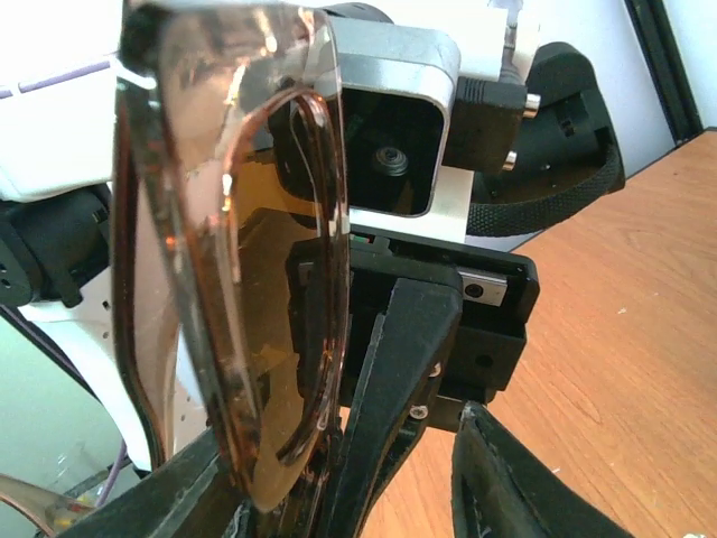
closer to camera (the spot at pixel <561, 185> vs the spot at pixel <634, 462>):
spot at pixel <561, 185>
d(the spot at pixel <634, 462>, the spot at pixel <434, 305>) (centimeters):
29.7
depth reading for the spot at pixel <379, 294> (centimeters):
13.4
depth order the spot at pixel <607, 22> vs the spot at pixel <466, 391> - farther:
spot at pixel <607, 22>
